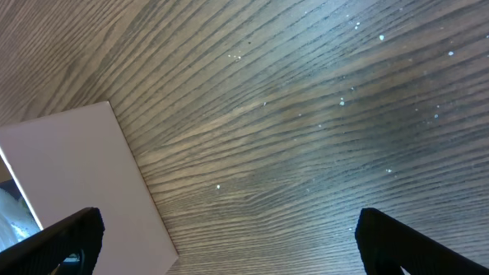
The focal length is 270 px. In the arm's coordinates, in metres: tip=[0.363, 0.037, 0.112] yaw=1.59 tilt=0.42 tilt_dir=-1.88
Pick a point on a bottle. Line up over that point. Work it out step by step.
Bottle: at (3, 225)
Going straight down, the gripper lands at: (289, 128)
Error right in the image: about -0.187 m
Error up in the image: about -0.068 m
Image right, in the arm's axes = (cos(yaw), sin(yaw)) = (cos(1.59), sin(1.59)) = (-0.019, 1.000)
Image up, in the arm's axes = (-sin(yaw), cos(yaw)) = (-1.000, -0.019)
Move = error right * image right + error up * image up = -0.187 * (-0.019, 1.000) + (-0.068) * (-1.000, -0.019) = (0.072, -0.186) m
Goal = tip + move = (0.363, 0.037) + (0.072, -0.186) = (0.435, -0.149) m
Distance to move = sqrt(0.072^2 + (-0.186)^2) = 0.199 m
Lined up to begin with (within 0.02 m)? 0.199 >= 0.02, so no
